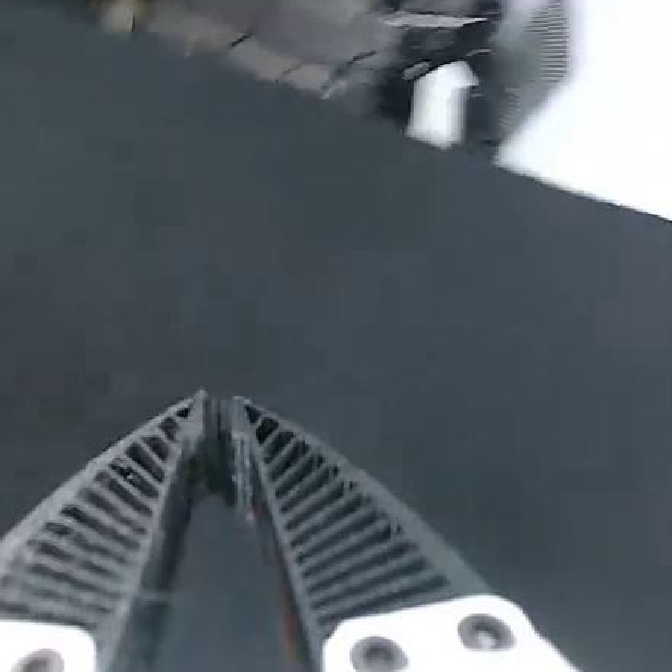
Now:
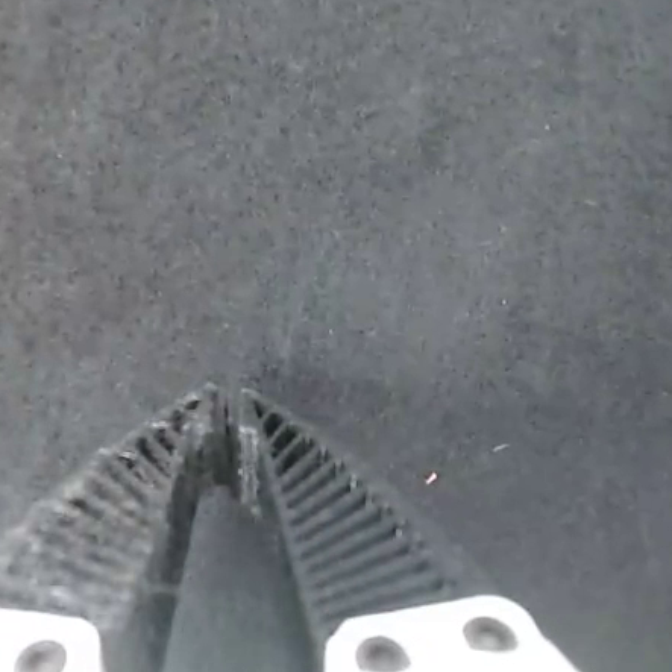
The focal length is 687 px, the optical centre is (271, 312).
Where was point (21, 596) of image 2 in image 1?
on the gripper
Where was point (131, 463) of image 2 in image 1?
on the gripper
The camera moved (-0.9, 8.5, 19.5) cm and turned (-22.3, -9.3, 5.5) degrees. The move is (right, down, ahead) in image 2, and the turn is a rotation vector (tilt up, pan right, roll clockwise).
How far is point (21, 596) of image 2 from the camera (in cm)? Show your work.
In image 1: it moves with the camera, so can't triangulate
Depth ~ 8.0 cm
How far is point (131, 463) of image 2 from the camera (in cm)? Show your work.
In image 1: it moves with the camera, so can't triangulate
Depth ~ 10.3 cm
